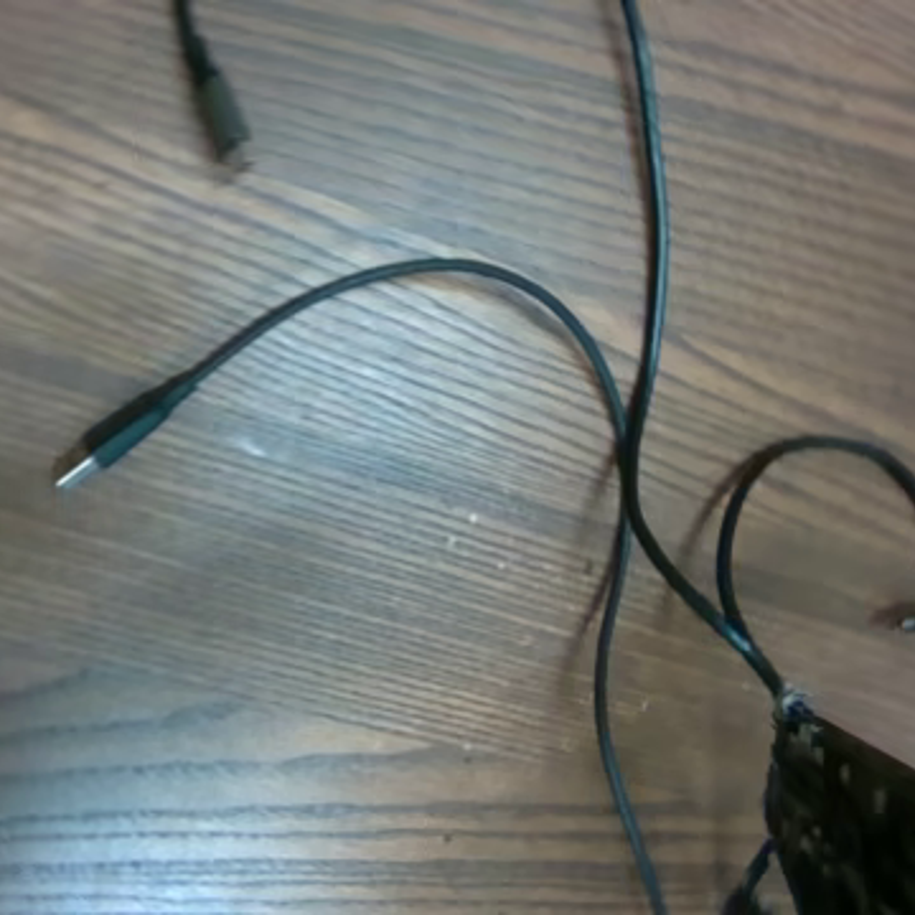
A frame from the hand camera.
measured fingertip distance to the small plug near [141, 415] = 0.172m
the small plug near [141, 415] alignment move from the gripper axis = 0.071m to the left and 0.024m down
